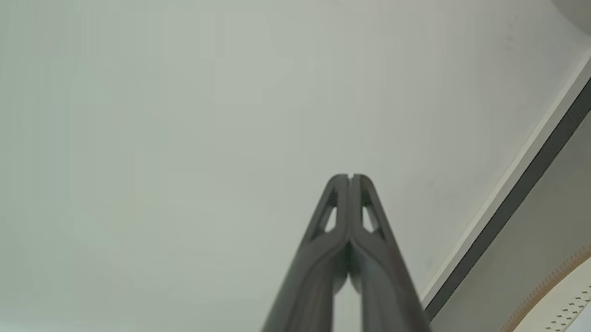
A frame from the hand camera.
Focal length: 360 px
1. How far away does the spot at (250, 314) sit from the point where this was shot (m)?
Roughly 0.859 meters from the viewpoint.
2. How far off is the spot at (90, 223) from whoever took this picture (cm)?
Roughly 74.0 centimeters from the viewpoint.
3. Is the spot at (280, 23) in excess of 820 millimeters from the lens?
No
